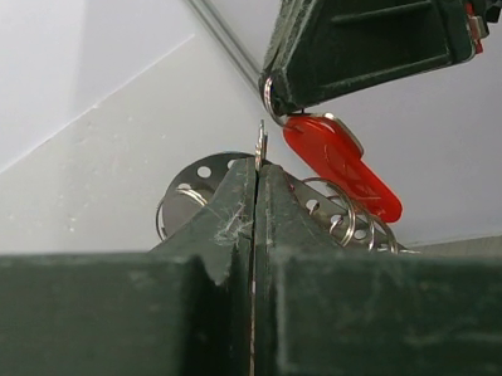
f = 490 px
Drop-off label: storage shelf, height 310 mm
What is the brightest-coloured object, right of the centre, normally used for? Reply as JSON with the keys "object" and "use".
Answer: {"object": "red plastic tag", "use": "labelling keys or other items so they can be told apart"}
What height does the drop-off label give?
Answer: 310 mm
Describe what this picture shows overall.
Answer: Two dark gripper jaws reach in from the bottom and meet near the middle of the view. Just beyond them are a grey metal piece with holes, several wire rings and a red plastic tag, with another dark green part at the upper right. The background is a plain pale surface.
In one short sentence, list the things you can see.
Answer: I can see dark gripper jaws, a red tag, metal rings, a grey metal piece with holes and a dark green part at the upper right.
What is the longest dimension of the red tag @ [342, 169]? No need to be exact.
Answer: 5 cm
